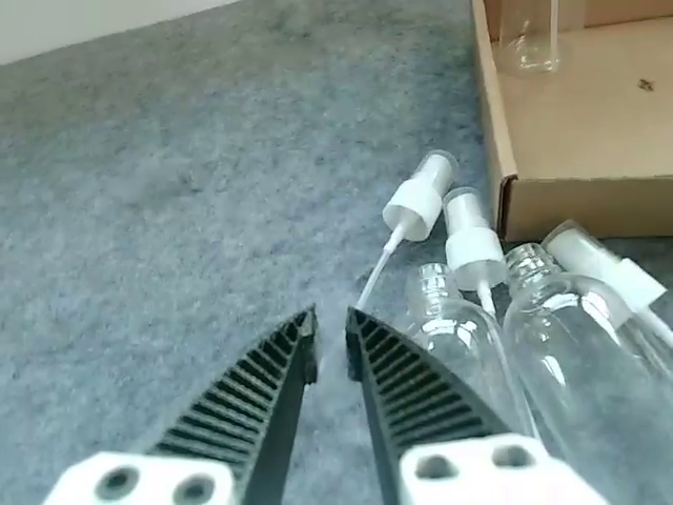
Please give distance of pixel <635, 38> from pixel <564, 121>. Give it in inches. About 3.1 inches
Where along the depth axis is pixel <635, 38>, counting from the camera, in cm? About 26.3 centimetres
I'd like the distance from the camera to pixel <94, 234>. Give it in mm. About 264 millimetres
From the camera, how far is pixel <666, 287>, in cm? About 18.3 centimetres
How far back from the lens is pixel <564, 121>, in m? About 0.239 metres
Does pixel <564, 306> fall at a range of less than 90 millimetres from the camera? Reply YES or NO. NO
